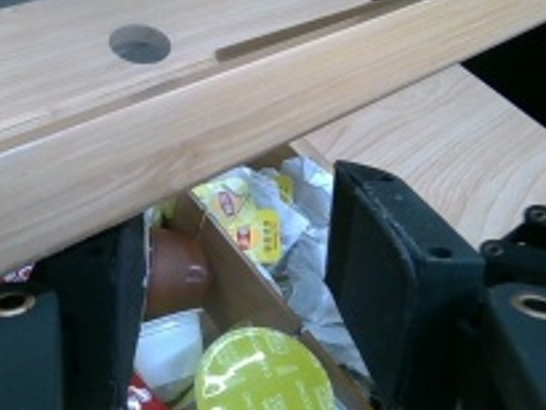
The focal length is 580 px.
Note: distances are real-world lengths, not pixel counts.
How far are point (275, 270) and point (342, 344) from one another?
0.168 feet

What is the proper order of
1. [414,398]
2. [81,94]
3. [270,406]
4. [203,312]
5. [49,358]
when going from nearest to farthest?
[49,358] < [414,398] < [270,406] < [203,312] < [81,94]

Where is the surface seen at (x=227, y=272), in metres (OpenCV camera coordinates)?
(-0.022, 0.032, 0.272)

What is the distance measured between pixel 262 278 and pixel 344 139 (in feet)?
0.69

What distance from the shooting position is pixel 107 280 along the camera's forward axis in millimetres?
73

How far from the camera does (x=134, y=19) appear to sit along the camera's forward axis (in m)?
0.47

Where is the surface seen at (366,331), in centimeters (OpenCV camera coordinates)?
(1.4, 1.9, 9.1)

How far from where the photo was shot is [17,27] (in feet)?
1.38

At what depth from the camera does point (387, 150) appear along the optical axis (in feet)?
1.47

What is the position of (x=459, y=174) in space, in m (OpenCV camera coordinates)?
(0.136, -0.023, 0.455)

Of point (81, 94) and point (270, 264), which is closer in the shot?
point (270, 264)

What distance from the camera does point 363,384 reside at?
24.7 centimetres

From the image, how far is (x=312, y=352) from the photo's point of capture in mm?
254

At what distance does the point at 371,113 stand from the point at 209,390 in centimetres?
30.9

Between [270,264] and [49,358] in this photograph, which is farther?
[270,264]

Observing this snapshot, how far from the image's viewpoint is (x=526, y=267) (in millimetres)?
214

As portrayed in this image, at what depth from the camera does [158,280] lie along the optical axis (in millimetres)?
256

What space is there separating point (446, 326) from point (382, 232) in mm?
15

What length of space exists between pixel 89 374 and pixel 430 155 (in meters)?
0.41

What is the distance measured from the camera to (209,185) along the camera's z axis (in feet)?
0.99

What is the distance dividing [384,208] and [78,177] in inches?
1.76

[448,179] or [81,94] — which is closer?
[81,94]

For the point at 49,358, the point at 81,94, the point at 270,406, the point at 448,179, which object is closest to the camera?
the point at 49,358
